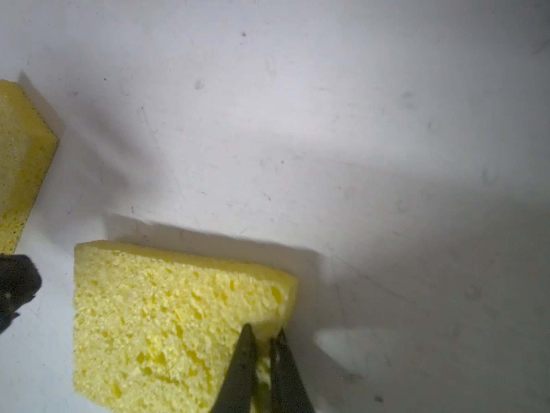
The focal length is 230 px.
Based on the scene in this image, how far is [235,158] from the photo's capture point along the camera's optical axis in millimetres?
99

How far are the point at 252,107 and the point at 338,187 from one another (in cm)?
4.6

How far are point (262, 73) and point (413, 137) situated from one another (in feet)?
0.198

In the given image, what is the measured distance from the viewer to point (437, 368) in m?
0.080

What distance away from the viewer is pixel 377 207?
8.3 centimetres

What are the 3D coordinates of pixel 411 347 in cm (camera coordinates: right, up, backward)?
(4.6, -4.5, -8.2)

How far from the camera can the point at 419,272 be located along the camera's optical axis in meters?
0.080

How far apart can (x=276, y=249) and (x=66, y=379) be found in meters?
0.178

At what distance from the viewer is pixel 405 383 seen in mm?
83

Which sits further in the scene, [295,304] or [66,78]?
[66,78]

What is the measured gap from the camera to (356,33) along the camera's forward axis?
8.3 centimetres

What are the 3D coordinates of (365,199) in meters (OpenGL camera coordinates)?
(0.032, 0.002, -0.084)

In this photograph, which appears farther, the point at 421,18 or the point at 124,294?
the point at 124,294

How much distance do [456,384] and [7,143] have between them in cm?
27.1

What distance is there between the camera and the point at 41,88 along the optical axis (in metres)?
0.157

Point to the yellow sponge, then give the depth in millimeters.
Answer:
(165, 314), 100 millimeters

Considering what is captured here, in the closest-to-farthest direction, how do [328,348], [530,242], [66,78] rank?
[530,242], [328,348], [66,78]

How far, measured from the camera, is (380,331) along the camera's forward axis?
8.6 centimetres
